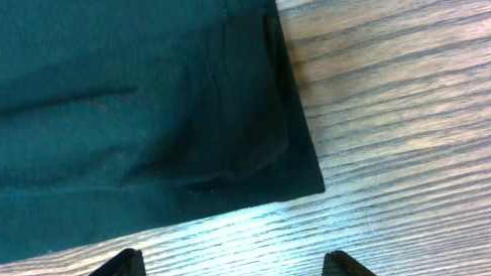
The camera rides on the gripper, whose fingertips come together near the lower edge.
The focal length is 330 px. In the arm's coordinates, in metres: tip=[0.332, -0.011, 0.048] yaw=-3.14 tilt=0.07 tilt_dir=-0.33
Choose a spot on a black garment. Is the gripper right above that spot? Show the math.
Black garment: at (110, 125)
Going straight down, the gripper lands at: (240, 178)
Error right in the picture ~ -0.057 m
Error up in the picture ~ 0.022 m
Picture right, in the arm's axes = (cos(yaw), sin(yaw)) = (cos(-3.14), sin(-3.14)) = (-1.000, -0.002)
Picture up, in the arm's axes = (-sin(yaw), cos(yaw)) = (0.002, -1.000)
Move = error right * picture right + error up * picture up = -0.057 * (-1.000, -0.002) + 0.022 * (0.002, -1.000) = (0.057, -0.022) m
Target = tip + move = (0.332, -0.011) + (0.057, -0.022) = (0.389, -0.033) m
Length of the move = sqrt(0.057**2 + (-0.022)**2) = 0.061 m
Lined up (within 0.02 m)? 0.061 >= 0.02, so no
